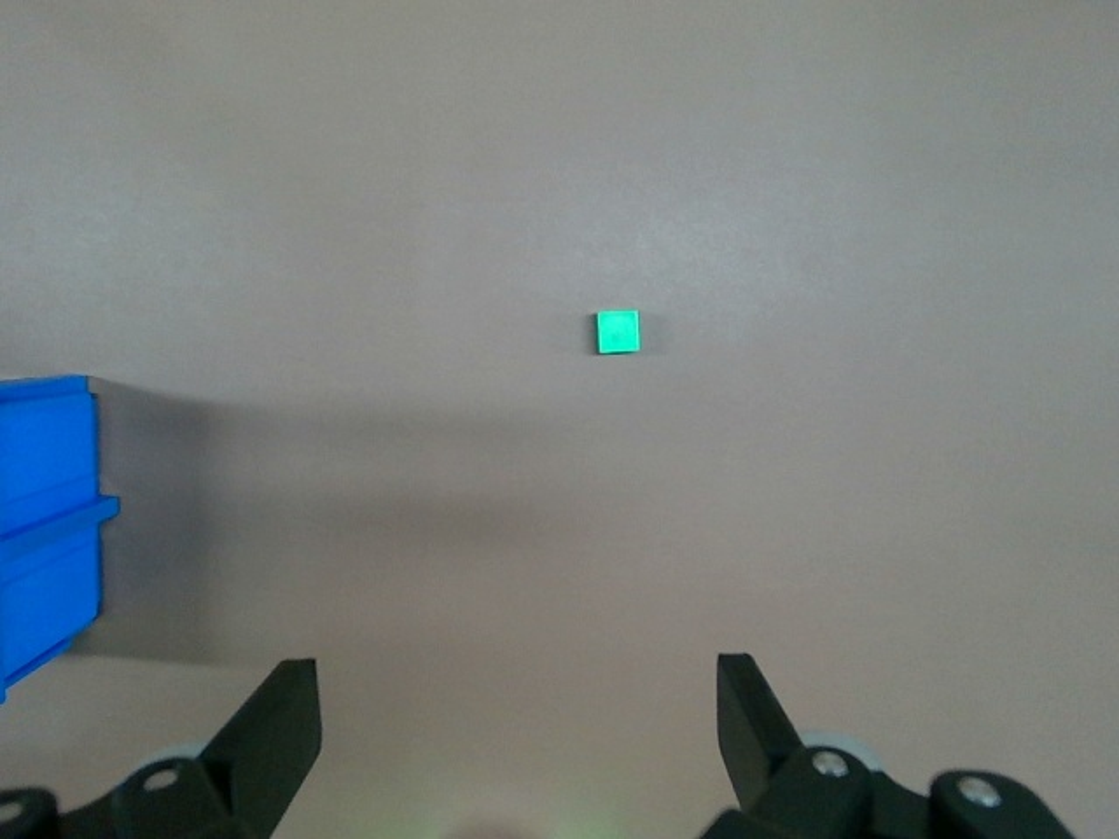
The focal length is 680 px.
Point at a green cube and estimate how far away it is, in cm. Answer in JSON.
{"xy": [616, 331], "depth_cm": 59.2}
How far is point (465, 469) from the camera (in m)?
0.644
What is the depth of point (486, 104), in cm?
59.6
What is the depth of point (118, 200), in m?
0.612
